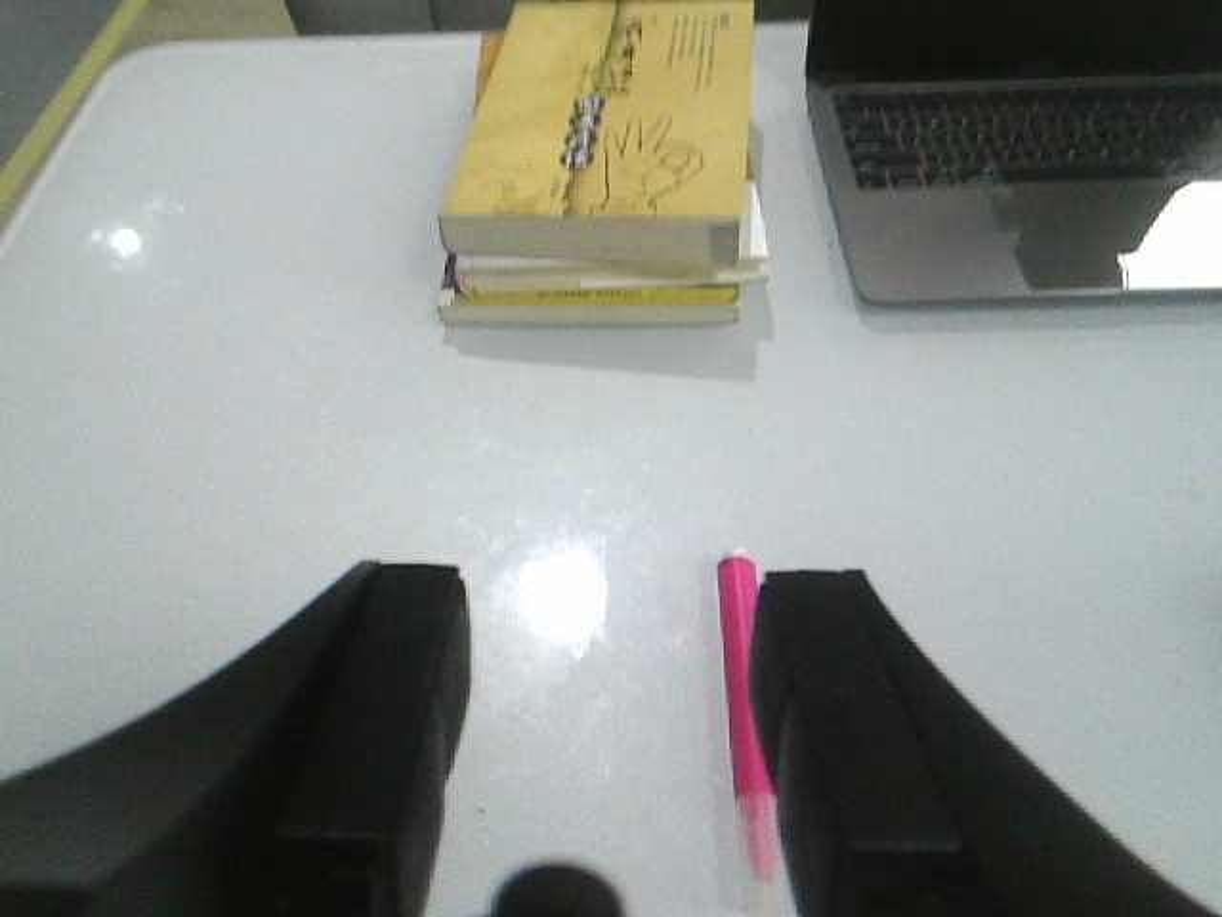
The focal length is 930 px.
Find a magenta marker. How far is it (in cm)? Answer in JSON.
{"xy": [736, 572], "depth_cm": 36.9}
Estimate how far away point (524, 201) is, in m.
0.45
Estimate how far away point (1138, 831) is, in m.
0.32
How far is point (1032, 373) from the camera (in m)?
0.45
